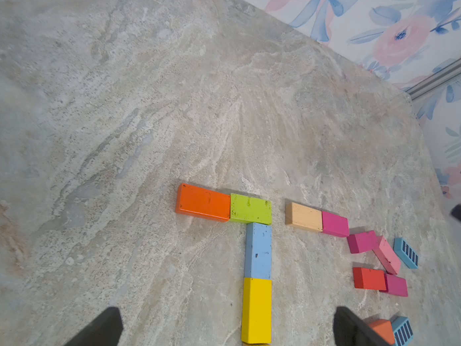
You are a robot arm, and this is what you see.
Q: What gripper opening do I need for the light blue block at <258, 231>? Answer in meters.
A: ~0.031 m
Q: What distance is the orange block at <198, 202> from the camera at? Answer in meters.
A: ~0.244 m
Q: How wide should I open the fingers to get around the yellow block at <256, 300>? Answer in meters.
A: ~0.032 m
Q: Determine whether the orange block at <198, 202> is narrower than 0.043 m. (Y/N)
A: Y
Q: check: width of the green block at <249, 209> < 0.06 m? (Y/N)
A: Y
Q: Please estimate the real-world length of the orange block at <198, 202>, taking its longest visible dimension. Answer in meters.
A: ~0.062 m
